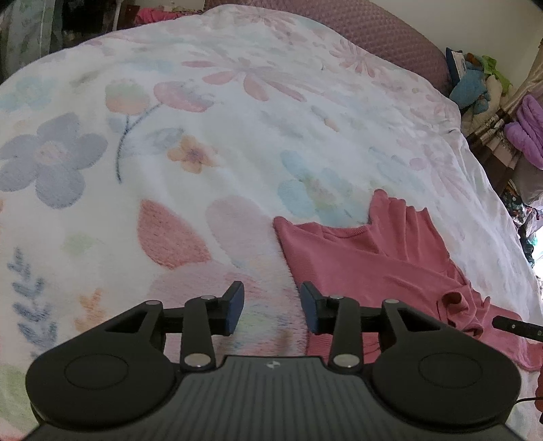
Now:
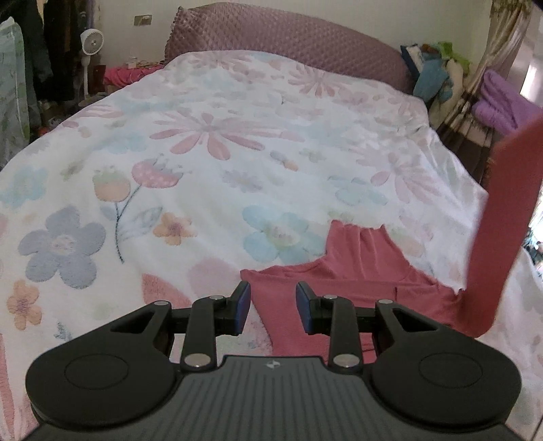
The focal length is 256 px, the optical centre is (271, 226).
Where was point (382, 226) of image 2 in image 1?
[425, 209]
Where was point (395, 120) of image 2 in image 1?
[429, 117]
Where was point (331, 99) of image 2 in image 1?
[371, 79]
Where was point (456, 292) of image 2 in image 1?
[483, 300]
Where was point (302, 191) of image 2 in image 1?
[344, 152]
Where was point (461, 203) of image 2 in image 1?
[486, 214]
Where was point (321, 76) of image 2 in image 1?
[363, 55]
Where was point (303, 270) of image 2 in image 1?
[344, 235]
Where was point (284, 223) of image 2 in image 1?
[325, 179]
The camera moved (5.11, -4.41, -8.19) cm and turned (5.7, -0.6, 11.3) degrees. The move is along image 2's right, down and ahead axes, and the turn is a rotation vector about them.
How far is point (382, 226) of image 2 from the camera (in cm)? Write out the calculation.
In image 1: (425, 209)
Lens distortion: too large to triangulate
Depth: about 48.9 cm
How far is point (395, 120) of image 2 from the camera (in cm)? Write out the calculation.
In image 1: (429, 117)
Lens distortion: too large to triangulate
Depth: about 125.3 cm
